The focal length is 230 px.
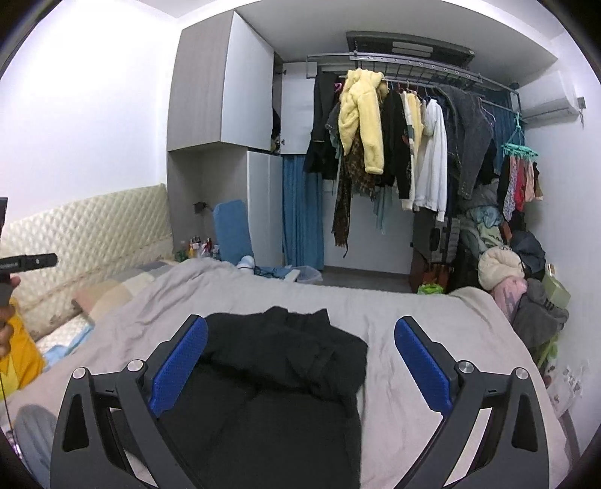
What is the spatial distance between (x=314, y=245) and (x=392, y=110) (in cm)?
156.5

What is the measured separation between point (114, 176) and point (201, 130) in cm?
58.6

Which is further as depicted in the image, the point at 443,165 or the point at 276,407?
the point at 443,165

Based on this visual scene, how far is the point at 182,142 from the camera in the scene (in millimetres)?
1204

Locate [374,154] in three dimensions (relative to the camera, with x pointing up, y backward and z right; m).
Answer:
(0.518, -1.115, 0.408)

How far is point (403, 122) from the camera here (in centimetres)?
104.4

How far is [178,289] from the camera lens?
3.094ft

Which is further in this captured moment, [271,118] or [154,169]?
[271,118]

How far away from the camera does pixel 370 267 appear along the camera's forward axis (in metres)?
2.438

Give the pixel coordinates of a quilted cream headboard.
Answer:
[82,233]

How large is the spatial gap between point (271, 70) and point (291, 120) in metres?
0.551

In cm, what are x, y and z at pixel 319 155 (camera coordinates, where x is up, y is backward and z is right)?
(77.1, -173.6, 17.0)

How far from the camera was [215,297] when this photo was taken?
37.74 inches

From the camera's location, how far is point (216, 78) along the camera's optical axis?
3.340 ft

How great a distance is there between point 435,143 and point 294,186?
141.5 centimetres

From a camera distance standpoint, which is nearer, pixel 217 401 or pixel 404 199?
pixel 217 401

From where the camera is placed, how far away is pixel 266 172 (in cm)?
182.2

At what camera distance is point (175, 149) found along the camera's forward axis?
123.1 cm
